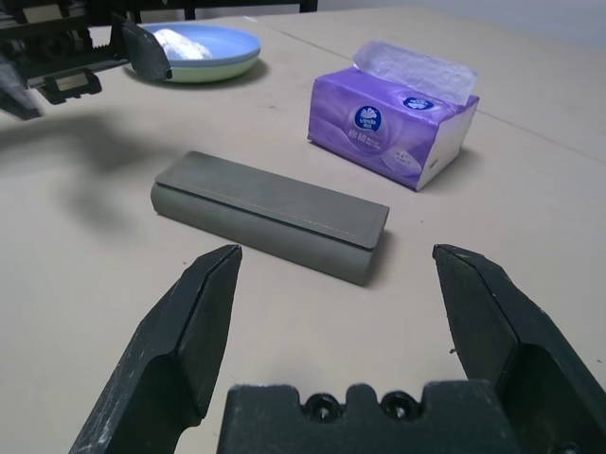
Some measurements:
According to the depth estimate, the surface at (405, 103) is 29.5 centimetres from the camera.
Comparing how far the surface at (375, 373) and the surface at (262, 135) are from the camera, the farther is the surface at (262, 135).
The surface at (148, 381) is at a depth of 7.2 centimetres.
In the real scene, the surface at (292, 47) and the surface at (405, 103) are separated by 41.4 centimetres, point to point.
